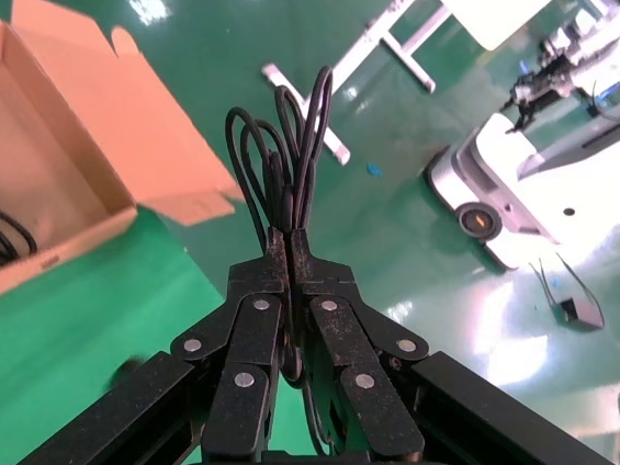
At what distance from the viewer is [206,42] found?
171.7 cm

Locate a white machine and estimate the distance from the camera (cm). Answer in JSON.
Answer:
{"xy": [555, 178], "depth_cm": 175.6}

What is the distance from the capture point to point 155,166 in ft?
1.713

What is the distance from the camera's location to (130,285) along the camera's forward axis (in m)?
0.451

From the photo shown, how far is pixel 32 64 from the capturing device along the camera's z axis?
453 millimetres

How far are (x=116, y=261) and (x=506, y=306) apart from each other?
186.1cm

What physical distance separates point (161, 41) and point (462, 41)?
2.288 metres

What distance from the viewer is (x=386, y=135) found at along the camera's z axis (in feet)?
6.975

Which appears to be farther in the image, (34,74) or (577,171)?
(577,171)

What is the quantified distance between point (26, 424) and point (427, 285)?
1573 millimetres

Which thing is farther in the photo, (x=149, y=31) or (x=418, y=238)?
(x=418, y=238)

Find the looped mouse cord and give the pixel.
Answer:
(285, 155)

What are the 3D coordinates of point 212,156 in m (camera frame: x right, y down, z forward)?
(-0.135, -0.105, 0.648)

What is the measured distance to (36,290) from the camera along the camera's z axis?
398mm

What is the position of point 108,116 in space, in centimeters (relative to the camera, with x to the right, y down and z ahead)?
(-21.9, -12.5, 49.7)

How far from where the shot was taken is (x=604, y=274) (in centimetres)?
270.7

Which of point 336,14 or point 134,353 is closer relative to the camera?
point 134,353

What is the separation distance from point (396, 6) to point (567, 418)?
1603 millimetres

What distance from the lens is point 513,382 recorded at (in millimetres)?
1799
